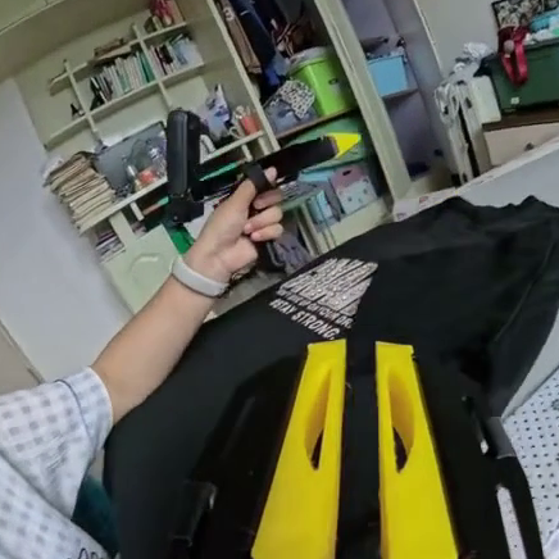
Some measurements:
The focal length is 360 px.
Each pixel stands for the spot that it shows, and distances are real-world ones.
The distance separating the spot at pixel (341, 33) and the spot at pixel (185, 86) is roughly 117 centimeters.
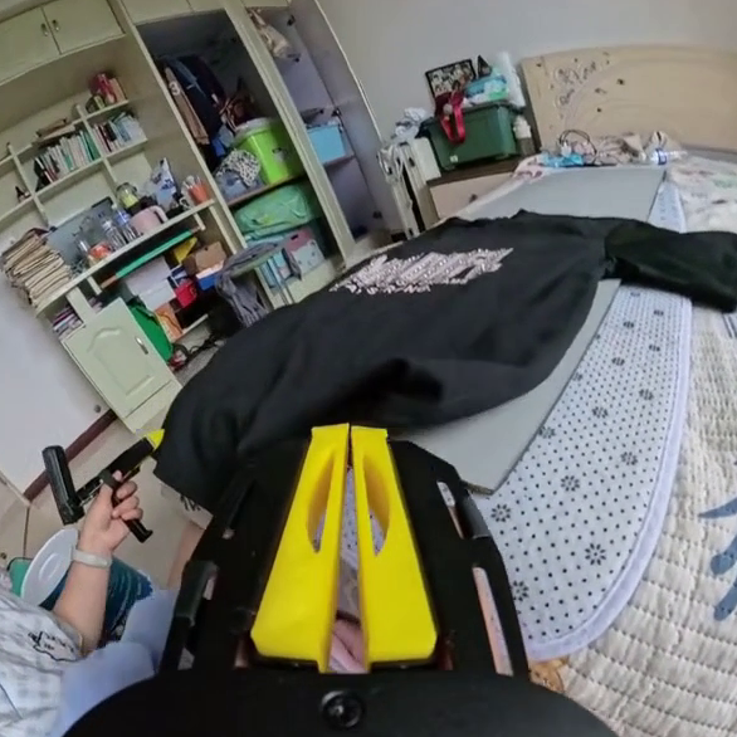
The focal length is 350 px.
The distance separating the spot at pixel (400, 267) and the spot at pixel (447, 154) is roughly 187 centimeters.
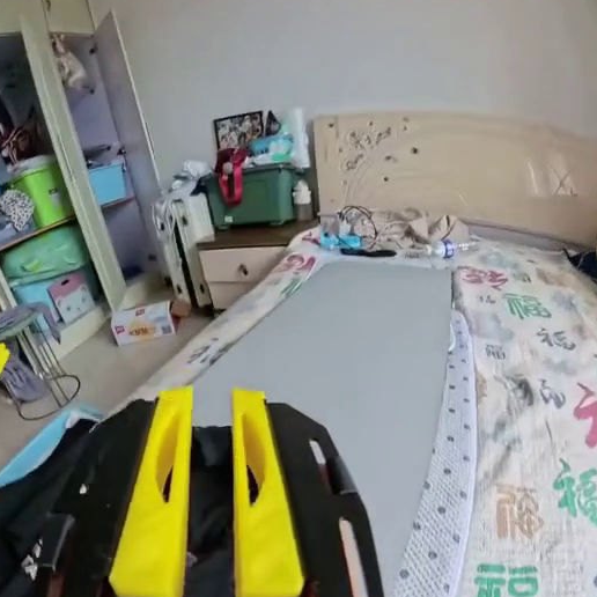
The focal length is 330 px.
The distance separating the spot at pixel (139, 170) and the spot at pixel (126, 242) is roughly 62 centimeters.
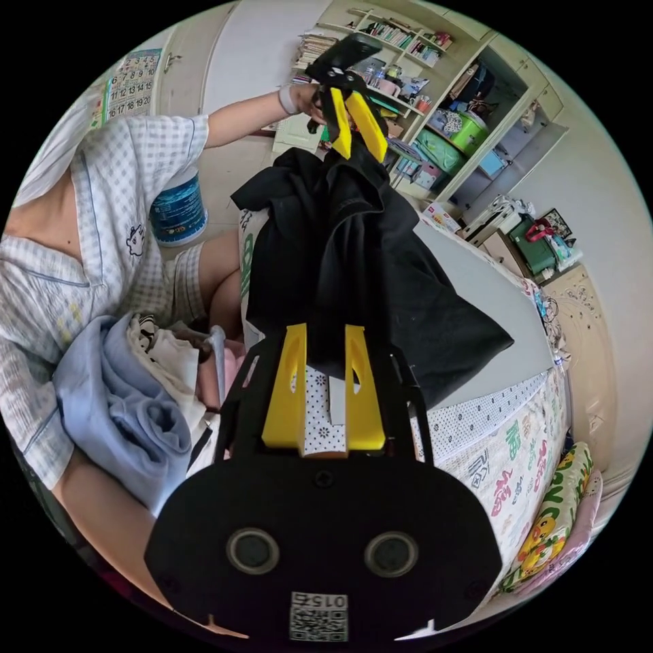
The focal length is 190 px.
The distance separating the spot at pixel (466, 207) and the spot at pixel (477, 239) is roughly 99 centimeters.
